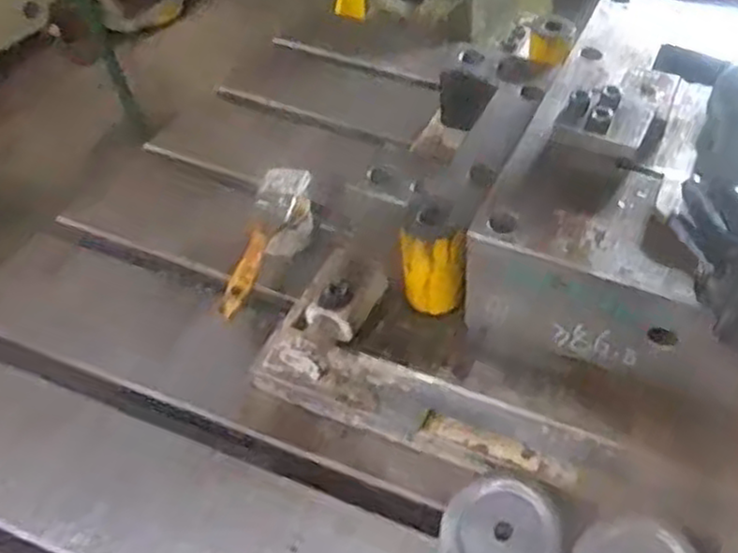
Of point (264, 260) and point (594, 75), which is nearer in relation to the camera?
point (594, 75)

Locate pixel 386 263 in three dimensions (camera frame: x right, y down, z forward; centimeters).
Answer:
(1.9, -1.4, 65.2)

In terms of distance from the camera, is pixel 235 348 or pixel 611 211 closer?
pixel 611 211

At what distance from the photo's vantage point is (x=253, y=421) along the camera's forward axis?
0.762 meters

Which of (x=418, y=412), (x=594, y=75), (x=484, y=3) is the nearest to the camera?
(x=594, y=75)

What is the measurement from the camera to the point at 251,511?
0.688 meters

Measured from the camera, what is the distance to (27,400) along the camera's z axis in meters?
0.761

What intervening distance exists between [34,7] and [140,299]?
7.010 ft

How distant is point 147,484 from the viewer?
0.711 metres

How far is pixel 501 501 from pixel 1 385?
0.475 metres

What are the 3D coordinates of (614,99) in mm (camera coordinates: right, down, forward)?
(204, -146, 555)

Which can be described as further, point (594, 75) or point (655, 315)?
point (594, 75)

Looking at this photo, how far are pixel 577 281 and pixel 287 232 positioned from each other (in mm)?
428

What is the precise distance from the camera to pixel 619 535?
0.557 metres

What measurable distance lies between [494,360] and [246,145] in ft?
1.678

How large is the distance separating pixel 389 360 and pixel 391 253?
0.094m

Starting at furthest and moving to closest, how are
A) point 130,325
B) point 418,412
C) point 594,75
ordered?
point 130,325 → point 418,412 → point 594,75

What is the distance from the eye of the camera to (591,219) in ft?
1.669

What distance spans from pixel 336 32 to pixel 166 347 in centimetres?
63.5

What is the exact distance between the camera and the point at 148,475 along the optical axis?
714 millimetres

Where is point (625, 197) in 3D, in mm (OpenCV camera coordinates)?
(195, -58, 517)

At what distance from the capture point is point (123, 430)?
73.7cm

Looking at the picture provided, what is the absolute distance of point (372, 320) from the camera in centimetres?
65.1
